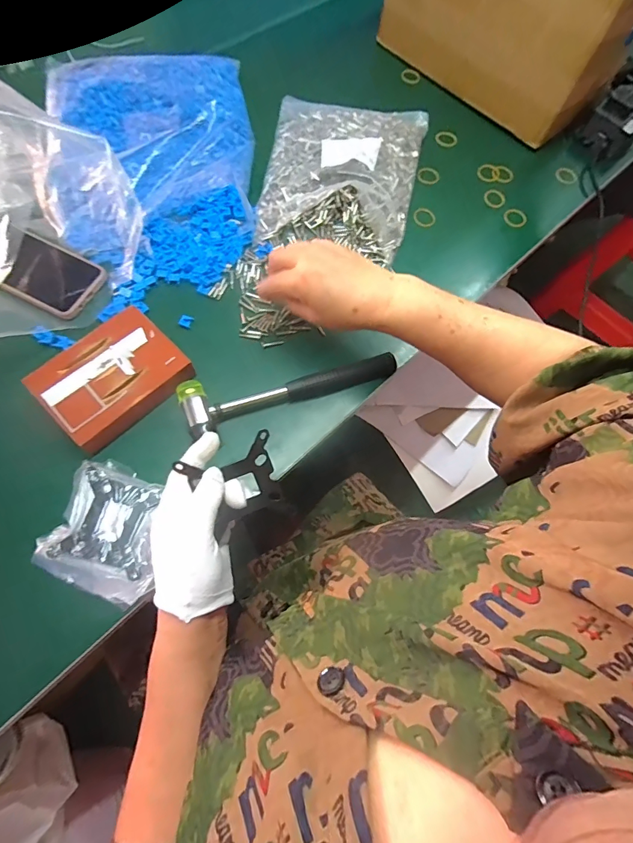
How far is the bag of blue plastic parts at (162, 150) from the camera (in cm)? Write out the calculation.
Opposite edges: (48, 112), (248, 112)
True span: about 26.5 cm
Span in pixels = 248 - 48 = 200 px
Focal length: about 410 px
Distance from the camera = focal length * true span / span in pixels = 410 * 26.5 / 200 = 54.3 cm
